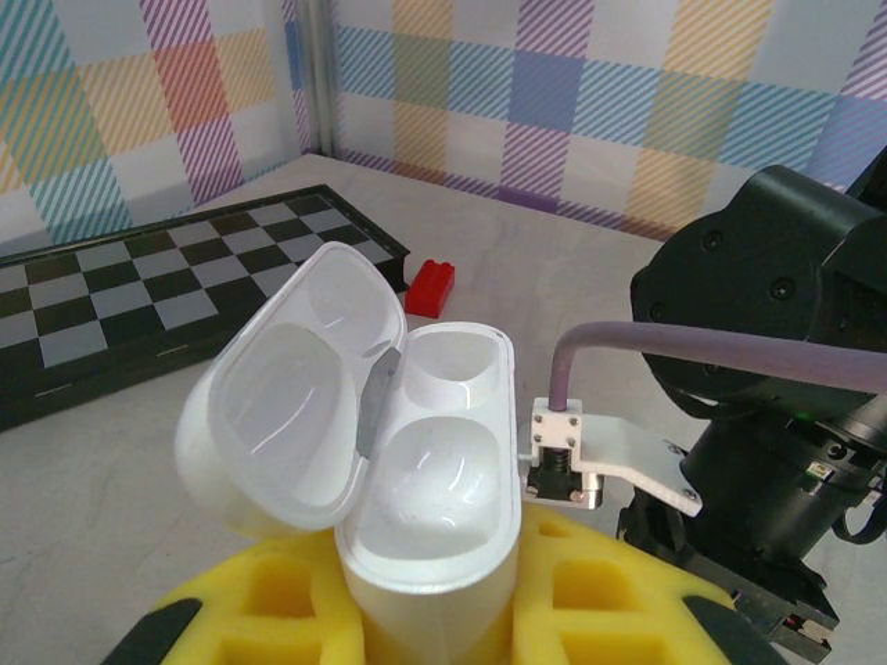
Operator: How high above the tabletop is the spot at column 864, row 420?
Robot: 162 mm
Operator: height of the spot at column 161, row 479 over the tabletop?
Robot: 0 mm
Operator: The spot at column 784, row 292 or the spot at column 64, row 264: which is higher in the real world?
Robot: The spot at column 784, row 292
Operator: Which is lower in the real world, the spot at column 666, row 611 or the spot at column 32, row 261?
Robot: The spot at column 32, row 261
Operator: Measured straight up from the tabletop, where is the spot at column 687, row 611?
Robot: 238 mm
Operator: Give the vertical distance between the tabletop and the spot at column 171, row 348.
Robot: 26 mm
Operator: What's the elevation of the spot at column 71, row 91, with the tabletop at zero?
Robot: 146 mm
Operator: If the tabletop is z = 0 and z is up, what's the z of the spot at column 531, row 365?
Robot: 0 mm
